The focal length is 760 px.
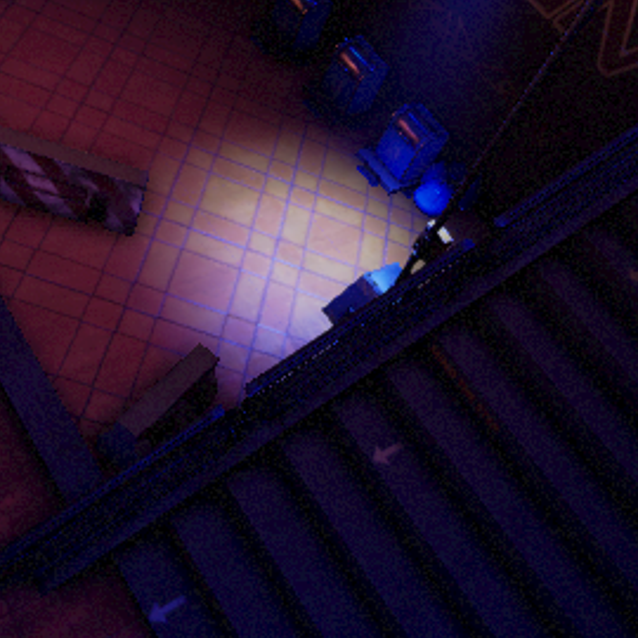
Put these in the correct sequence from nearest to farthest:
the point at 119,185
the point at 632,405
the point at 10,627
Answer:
the point at 10,627, the point at 632,405, the point at 119,185

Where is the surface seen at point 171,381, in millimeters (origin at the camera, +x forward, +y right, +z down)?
(8619, -1669, 729)

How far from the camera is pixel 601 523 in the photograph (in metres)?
7.74

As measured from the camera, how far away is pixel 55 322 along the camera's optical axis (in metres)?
9.56

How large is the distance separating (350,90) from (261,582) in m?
9.09

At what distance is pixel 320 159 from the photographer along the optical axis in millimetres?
13336

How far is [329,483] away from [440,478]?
1218mm

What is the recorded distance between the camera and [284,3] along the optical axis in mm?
14412

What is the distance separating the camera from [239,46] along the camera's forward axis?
14.5 metres

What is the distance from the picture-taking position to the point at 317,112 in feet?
46.3

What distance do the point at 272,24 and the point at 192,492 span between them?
10246 mm

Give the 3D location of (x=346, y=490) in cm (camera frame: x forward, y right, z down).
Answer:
(820, 31, 188)

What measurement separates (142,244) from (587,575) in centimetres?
714

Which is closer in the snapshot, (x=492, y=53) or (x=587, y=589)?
(x=587, y=589)

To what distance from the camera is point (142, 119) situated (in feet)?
40.5

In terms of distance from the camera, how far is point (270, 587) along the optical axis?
26.3ft

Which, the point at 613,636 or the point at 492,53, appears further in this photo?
the point at 492,53

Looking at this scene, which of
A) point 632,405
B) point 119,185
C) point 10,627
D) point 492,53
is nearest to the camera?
point 10,627

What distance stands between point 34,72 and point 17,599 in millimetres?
8197

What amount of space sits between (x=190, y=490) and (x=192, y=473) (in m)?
0.18

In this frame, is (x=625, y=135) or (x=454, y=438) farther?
(x=454, y=438)

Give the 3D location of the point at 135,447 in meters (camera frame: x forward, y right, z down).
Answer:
(8.28, -1.99, 1.43)

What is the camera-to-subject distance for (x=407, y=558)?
7.96m
